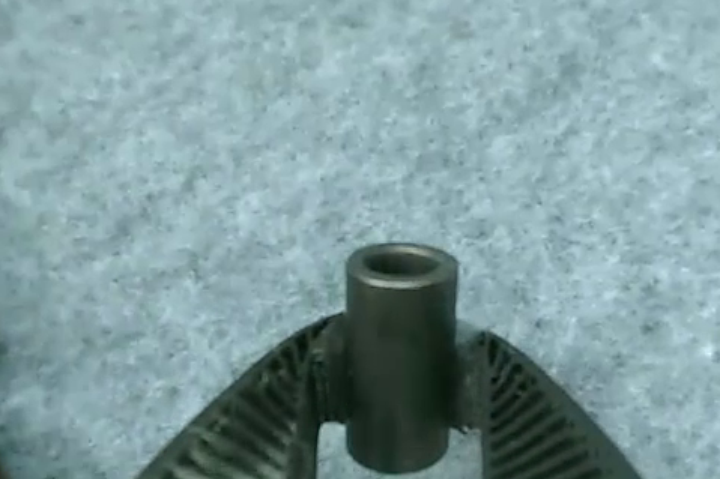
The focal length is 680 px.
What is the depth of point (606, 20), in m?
0.137
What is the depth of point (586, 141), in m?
0.139
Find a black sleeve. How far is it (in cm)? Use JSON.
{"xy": [399, 328], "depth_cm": 10.4}
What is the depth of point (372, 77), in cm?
14.3
